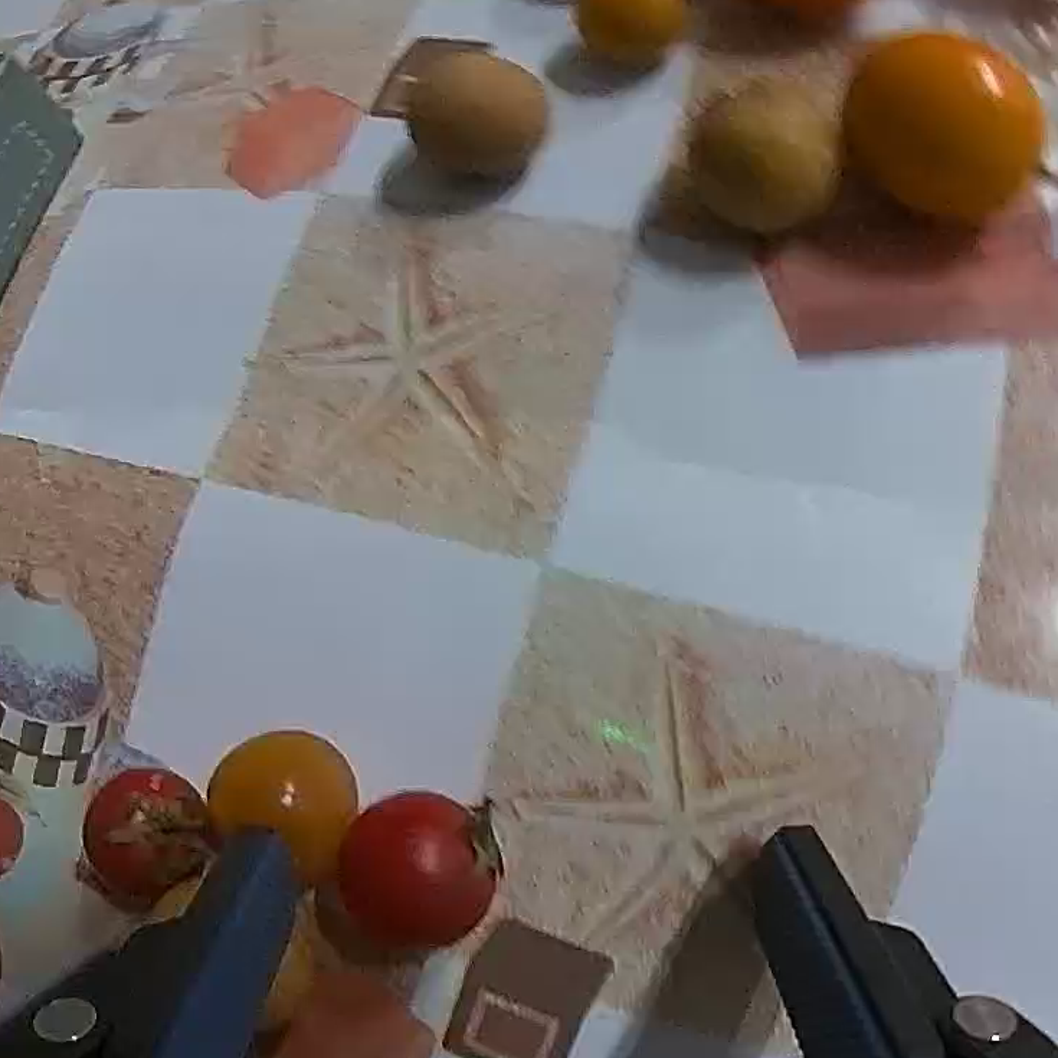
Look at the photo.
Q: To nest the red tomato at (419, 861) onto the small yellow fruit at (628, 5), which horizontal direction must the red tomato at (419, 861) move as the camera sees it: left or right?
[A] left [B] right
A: [B] right
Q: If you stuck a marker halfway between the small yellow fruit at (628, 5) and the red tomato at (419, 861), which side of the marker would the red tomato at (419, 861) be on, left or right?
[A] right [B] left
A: [B] left
